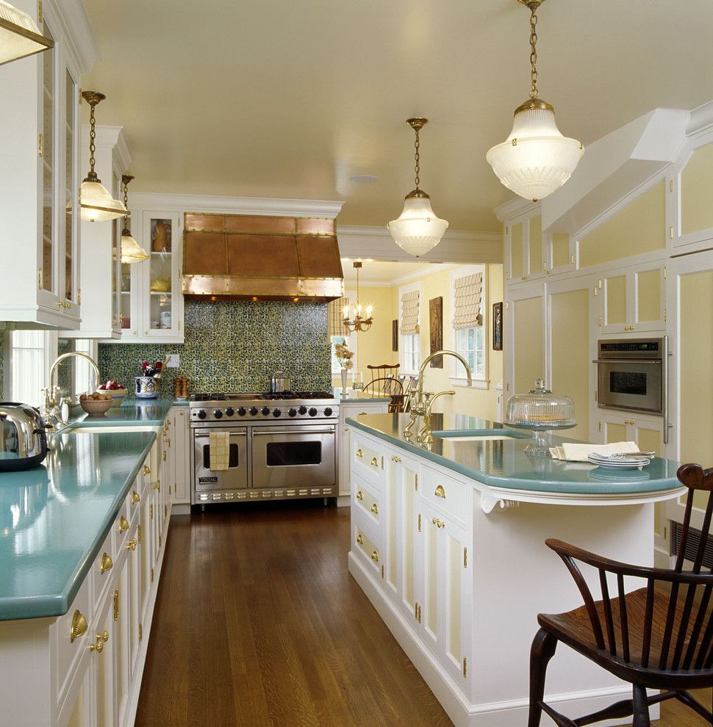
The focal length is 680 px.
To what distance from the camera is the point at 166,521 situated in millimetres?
4770

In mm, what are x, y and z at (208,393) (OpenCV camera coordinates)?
(-1341, 276, 6199)

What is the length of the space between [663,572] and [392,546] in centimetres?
196

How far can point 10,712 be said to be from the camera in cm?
109

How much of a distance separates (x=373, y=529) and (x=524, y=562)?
141cm

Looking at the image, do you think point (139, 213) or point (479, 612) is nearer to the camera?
point (479, 612)

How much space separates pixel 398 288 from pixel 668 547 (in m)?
8.69

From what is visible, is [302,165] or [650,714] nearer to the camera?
[650,714]

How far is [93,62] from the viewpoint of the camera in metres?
3.13

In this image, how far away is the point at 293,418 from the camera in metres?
5.88

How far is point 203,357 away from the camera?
6.29 metres

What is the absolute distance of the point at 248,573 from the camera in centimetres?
414

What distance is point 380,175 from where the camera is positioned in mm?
5258

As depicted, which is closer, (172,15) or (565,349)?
(172,15)

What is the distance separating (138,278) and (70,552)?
190 inches

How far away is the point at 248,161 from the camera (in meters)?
4.88

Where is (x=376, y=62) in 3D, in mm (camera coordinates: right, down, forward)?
(97, -1446, 3289)

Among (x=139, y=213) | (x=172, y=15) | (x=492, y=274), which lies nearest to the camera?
(x=172, y=15)

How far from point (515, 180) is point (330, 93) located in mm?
1449

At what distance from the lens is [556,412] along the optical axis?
245cm

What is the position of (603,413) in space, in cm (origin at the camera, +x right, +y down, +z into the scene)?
(175, 35, 485)

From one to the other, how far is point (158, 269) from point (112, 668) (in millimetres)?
4518

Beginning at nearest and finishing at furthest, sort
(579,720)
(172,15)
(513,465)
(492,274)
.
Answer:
(579,720) → (513,465) → (172,15) → (492,274)
